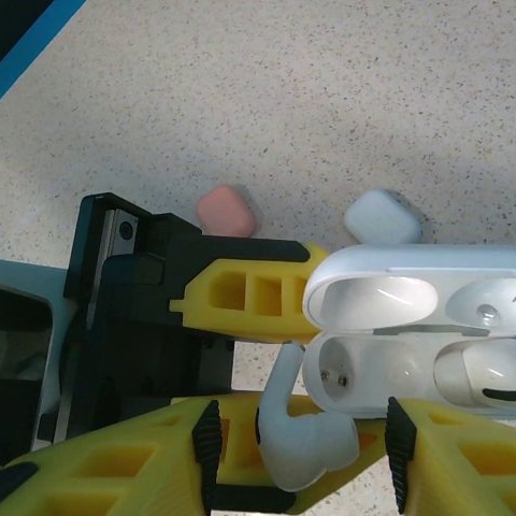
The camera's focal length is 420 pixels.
| measured fingertip distance to the white charging case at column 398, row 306 | 0.033 meters |
| gripper line to the earbud at column 493, row 373, vertical (wrist cam) | 0.010 meters up |
| the earbud at column 493, row 373 horizontal side vs hand | right |
